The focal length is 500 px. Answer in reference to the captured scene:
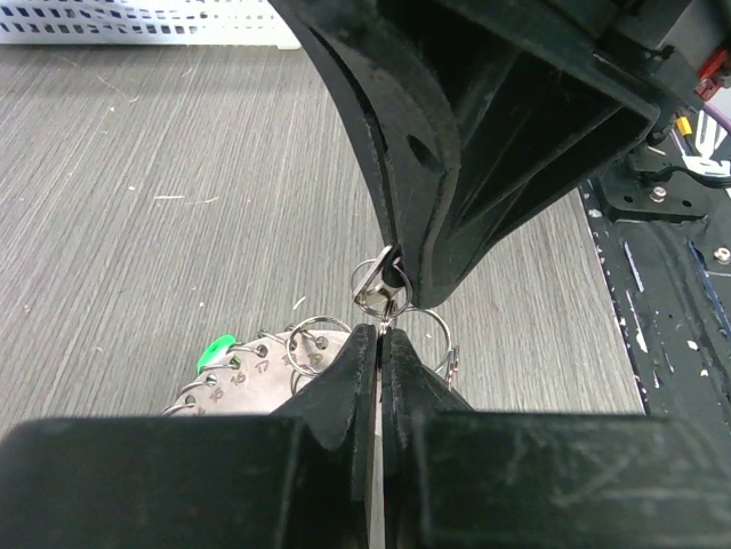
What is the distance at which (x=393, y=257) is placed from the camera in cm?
13.0

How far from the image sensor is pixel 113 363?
0.783 ft

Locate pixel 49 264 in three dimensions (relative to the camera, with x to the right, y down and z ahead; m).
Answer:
(-0.170, -0.005, 0.272)

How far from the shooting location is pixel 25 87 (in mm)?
367

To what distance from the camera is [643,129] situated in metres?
0.109

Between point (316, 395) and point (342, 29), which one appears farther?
point (316, 395)

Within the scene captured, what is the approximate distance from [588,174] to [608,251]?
203mm

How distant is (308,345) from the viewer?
16.8 centimetres

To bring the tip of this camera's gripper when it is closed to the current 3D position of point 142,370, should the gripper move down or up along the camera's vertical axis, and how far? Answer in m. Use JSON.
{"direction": "down", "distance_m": 0.026}

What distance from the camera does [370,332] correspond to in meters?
0.135

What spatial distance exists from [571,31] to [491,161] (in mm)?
44

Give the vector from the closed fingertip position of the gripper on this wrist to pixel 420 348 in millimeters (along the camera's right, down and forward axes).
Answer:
(25, 19, 102)

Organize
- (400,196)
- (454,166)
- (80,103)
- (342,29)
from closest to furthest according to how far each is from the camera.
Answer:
(342,29), (454,166), (400,196), (80,103)

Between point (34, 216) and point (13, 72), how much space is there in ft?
0.526

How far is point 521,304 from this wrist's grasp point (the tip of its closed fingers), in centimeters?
14.7

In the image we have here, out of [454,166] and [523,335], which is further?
[523,335]

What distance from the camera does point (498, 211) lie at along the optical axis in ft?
0.426

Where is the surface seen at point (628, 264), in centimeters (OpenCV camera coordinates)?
(16.0, -0.6, 29.2)

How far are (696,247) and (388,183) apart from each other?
0.902 feet

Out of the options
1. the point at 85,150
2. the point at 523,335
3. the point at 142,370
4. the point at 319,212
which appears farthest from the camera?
the point at 85,150

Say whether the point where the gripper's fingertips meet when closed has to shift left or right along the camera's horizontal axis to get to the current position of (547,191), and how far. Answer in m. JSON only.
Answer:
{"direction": "right", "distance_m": 0.043}

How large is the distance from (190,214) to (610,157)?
24.7 centimetres

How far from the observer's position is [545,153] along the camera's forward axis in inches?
4.12

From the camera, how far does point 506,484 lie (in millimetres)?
31

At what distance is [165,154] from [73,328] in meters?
0.134

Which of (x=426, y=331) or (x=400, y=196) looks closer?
(x=400, y=196)

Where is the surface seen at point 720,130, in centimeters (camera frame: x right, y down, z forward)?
(28.6, -11.6, 38.3)
